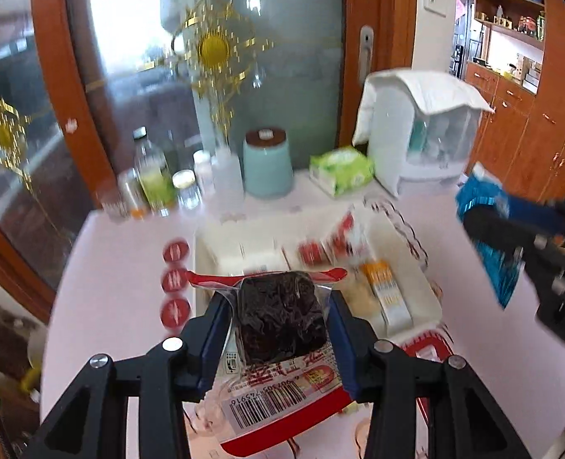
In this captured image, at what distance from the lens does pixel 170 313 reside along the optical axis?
38.6 cm

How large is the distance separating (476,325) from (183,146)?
0.736 metres

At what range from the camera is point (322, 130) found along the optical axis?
0.643 m

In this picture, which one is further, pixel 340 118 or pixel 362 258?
pixel 340 118

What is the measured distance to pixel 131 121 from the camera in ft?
1.573

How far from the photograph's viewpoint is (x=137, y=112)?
0.471 m

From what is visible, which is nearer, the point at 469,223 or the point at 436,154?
the point at 469,223

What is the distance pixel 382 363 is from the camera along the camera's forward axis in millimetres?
68

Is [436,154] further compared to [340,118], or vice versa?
[340,118]

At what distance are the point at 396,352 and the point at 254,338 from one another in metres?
0.056

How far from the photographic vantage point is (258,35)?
43.0 cm

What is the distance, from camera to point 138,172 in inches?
19.01

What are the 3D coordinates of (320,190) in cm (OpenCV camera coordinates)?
(9.1, -9.4, 60.5)

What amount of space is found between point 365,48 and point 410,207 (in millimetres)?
402

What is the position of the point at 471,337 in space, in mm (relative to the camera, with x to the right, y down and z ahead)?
(333, 186, 328)

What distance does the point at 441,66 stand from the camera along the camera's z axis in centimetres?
51.4

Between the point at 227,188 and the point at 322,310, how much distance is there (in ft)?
1.578

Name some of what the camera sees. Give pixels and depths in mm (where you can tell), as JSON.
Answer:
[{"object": "white covered appliance", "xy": [422, 138], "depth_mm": 500}, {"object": "green tissue pack", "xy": [343, 171], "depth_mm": 555}, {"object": "blue packet", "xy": [498, 272]}, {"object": "teal canister", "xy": [268, 167], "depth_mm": 530}, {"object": "white snack bin", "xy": [426, 283], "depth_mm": 313}]
